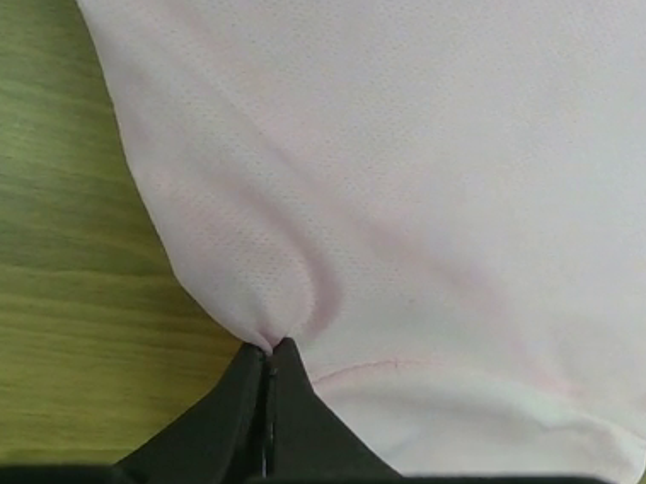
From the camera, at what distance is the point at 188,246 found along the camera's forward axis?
0.173m

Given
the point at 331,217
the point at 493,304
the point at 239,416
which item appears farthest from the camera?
the point at 493,304

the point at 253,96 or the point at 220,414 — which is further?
the point at 253,96

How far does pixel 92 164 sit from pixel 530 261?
0.411 ft

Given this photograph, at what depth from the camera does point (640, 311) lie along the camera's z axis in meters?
0.213

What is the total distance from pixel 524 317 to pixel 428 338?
0.030 m

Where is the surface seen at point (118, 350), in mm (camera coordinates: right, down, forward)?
(-59, 31, 188)

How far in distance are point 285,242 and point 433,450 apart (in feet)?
0.304

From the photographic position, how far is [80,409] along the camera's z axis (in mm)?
193

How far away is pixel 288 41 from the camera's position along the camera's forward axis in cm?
16.1

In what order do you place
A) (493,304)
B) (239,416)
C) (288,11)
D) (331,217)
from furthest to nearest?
(493,304)
(331,217)
(288,11)
(239,416)

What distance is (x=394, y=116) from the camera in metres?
0.173

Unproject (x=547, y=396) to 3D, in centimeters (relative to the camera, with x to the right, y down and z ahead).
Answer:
(7.4, 5.1, 22.0)

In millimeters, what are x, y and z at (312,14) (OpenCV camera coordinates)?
(-3, -54, 159)

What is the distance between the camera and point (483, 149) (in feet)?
0.597

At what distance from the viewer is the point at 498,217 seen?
0.624 feet

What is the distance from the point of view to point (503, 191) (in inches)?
7.40

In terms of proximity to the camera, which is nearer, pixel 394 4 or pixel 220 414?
pixel 220 414

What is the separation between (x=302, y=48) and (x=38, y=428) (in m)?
0.133

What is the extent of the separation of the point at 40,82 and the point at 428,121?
96 mm

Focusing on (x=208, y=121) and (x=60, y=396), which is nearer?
(x=208, y=121)

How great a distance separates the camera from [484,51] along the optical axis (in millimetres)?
172

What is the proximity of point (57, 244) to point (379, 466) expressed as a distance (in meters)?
0.121
